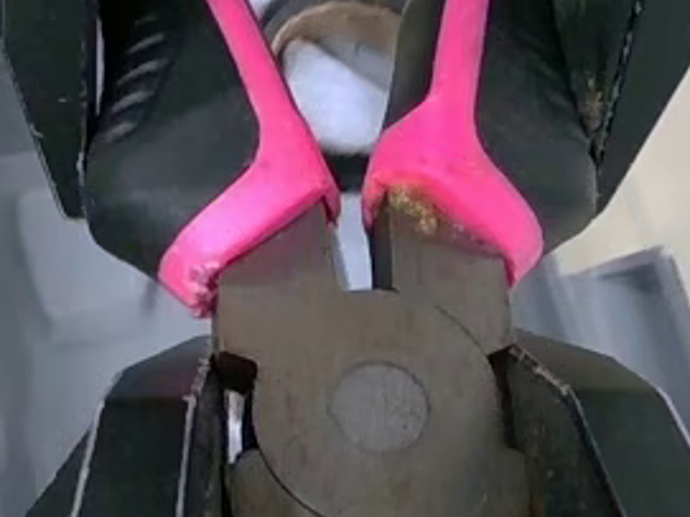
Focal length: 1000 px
Tell me the distance between the camera and point (x=176, y=159). Round it.
9 cm

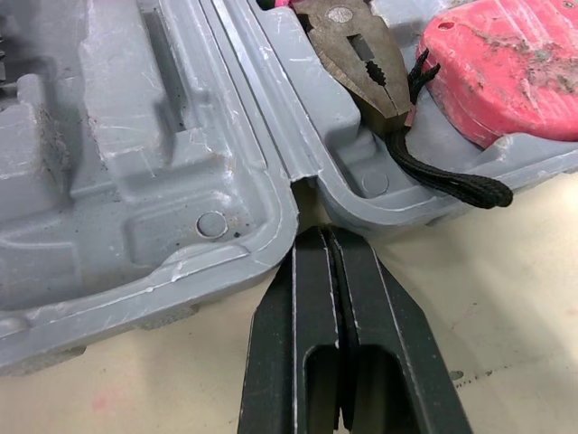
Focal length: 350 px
Tell me the distance between the camera and point (x=275, y=275). Round it.
8 cm

